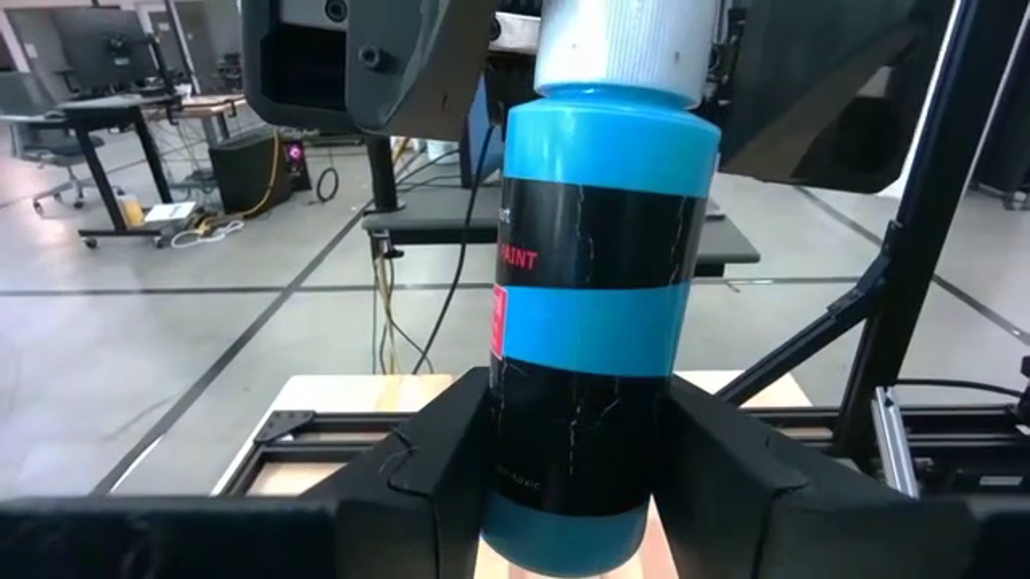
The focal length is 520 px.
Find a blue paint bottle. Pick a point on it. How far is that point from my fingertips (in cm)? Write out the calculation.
Where the fingertips would meet: pixel (567, 385), depth ≈ 11.0 cm
Blue paint bottle: pixel (594, 306), depth ≈ 7.8 cm
Ahead = object depth - fingertip depth = 7.8 - 11.0 = -3.2 cm
Right of the fingertips ≈ 0.1 cm
Down from the fingertips ≈ -1.7 cm
Total distance = √(ahead² + right² + down²) = √((-3.2)² + 0.1² + (-1.7)²) = 3.6 cm
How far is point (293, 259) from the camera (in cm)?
345.5
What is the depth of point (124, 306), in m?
2.935
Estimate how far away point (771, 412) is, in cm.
68.5
